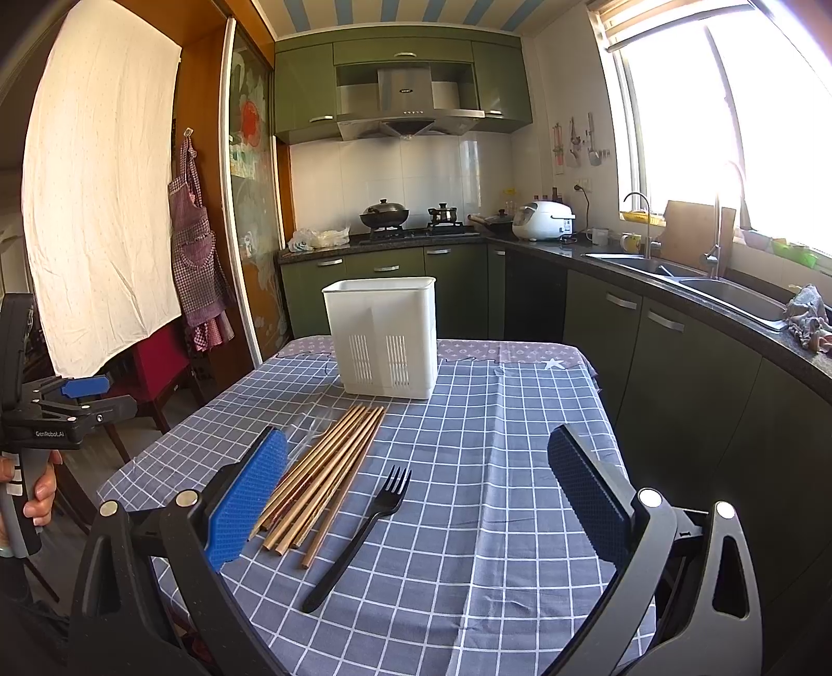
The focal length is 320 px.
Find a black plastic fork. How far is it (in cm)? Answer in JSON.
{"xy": [364, 531], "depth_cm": 24.0}
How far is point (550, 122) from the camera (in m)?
1.633
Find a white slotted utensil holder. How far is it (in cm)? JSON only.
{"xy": [384, 338], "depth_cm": 40.8}
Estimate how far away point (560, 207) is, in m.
1.444
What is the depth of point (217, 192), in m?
1.091
